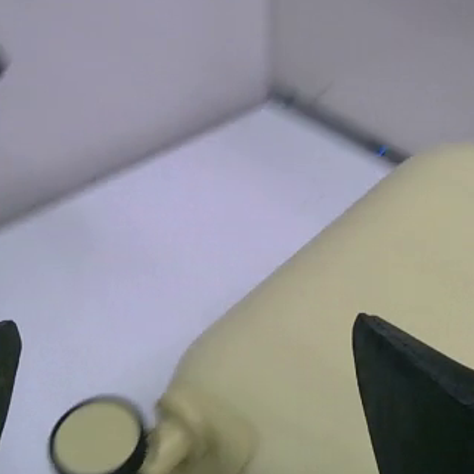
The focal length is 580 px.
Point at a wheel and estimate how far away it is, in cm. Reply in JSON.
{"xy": [99, 439], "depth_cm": 33.3}
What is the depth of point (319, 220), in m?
0.73
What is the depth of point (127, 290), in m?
0.66
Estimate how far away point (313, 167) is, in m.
0.81
